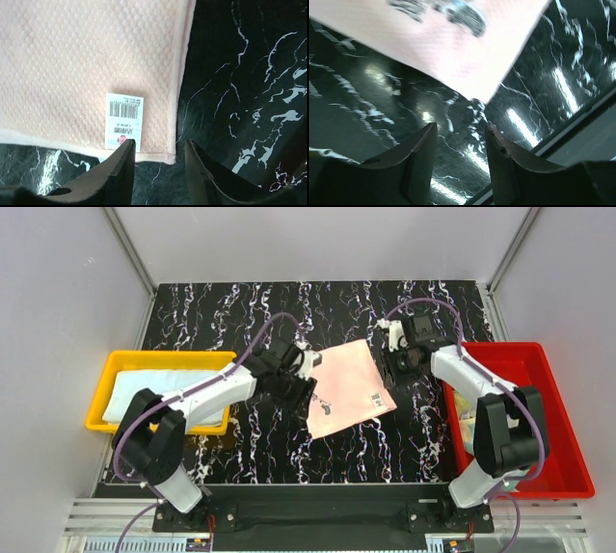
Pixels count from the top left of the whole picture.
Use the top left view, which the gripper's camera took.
Q: The smooth white printed label at [123, 121] within 9 centimetres of the fingers' ends? (Y/N)
A: Y.
